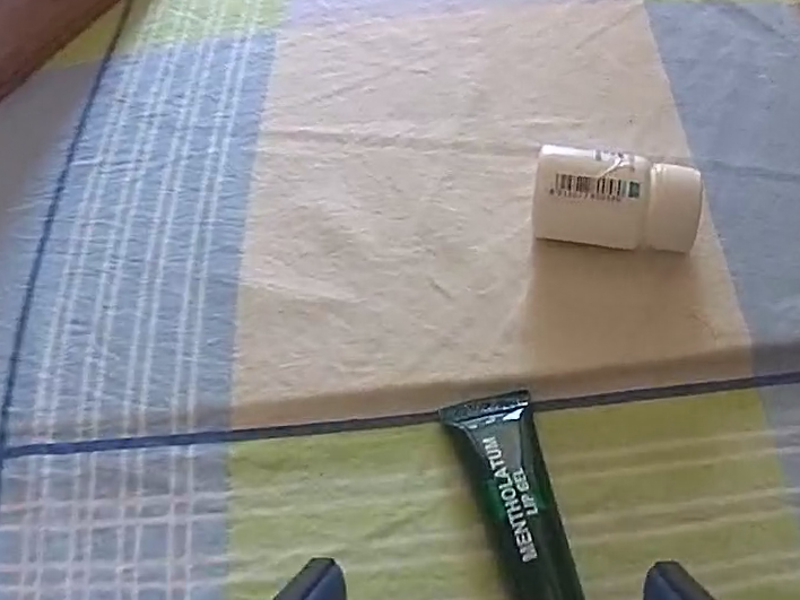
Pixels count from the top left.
To reach the round white plastic bottle, does the dark green tube need to go left or right, judging by the image?

Right

In the robot's view, is the round white plastic bottle narrower than 0.01m? Write 1 for yes and 0 for no.

0

Image question: is the dark green tube up or down from the round white plastic bottle?

Down

